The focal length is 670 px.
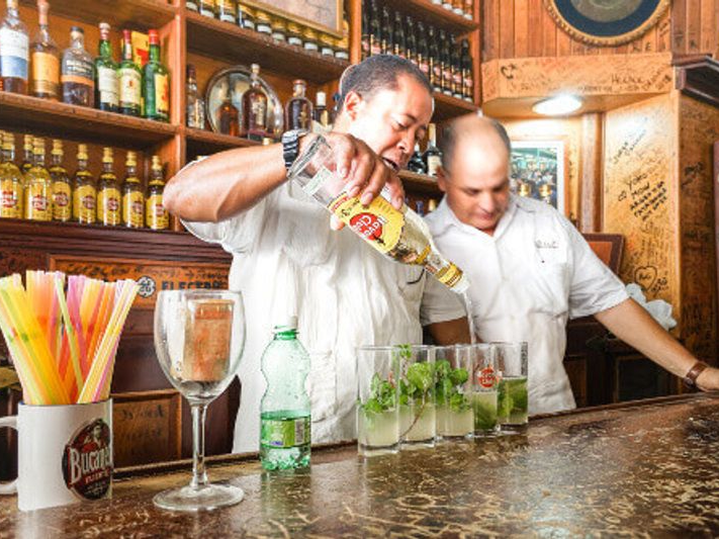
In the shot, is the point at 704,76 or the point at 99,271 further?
the point at 704,76

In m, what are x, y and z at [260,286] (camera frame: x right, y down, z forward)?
(-0.20, 0.03, 1.35)

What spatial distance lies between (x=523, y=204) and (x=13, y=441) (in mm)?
1519

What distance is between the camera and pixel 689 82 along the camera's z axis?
10.5ft

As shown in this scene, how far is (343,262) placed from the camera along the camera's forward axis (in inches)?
55.8

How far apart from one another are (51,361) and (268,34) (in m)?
2.04

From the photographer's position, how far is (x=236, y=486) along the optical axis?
0.72 m

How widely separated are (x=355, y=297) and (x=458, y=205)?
673 millimetres

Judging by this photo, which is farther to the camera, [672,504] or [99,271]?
[99,271]

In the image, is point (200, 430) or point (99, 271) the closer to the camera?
point (200, 430)

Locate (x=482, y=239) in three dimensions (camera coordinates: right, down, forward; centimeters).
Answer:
(35, -9, 193)

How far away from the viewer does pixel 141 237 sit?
183 cm

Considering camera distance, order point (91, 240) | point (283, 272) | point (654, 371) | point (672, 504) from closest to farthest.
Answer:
point (672, 504), point (283, 272), point (91, 240), point (654, 371)

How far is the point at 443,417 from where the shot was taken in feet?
3.15

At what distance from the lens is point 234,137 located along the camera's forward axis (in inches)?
92.6

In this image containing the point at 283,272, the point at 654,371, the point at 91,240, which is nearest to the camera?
the point at 283,272

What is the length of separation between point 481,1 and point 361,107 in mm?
2204

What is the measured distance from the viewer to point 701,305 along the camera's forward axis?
330cm

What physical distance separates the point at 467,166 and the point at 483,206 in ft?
0.41

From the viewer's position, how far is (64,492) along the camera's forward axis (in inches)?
25.5

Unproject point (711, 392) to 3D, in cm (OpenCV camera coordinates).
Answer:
(78, 27, 151)

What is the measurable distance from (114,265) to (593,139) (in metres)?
2.58

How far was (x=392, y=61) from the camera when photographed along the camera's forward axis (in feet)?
4.85
